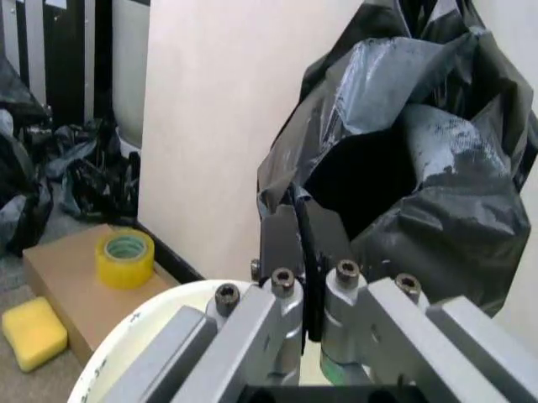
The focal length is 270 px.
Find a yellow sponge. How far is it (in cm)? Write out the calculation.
Location: (33, 331)
Endpoints: (21, 304), (49, 360)
Size in the image = √((49 − 21)² + (360 − 304)²) = 63 px
Actual size ≈ 10.7 cm
Depth = focal length × actual size / size in the image = 270 × 10.7 / 63 = 45.9 cm
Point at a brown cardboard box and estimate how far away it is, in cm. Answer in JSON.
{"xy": [71, 274], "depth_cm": 57.4}
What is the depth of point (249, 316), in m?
0.072
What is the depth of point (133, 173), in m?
0.990
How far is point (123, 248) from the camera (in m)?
0.643
